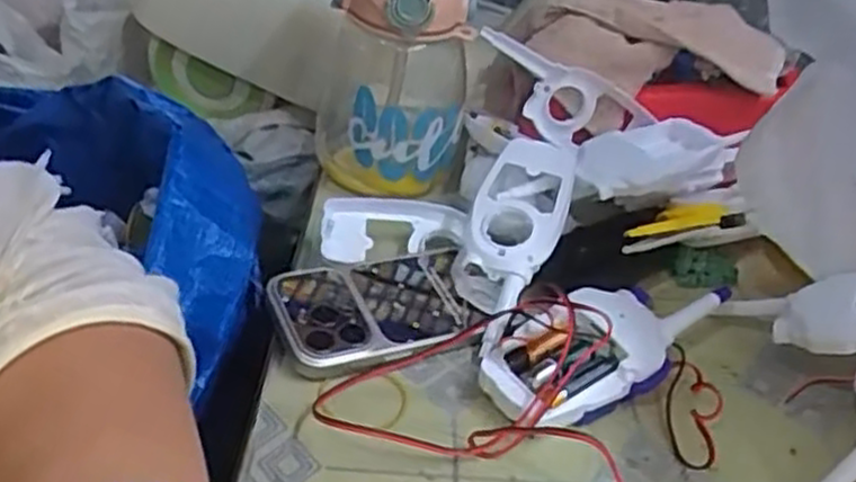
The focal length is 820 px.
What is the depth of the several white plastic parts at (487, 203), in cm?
56.1
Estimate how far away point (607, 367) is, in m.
0.440
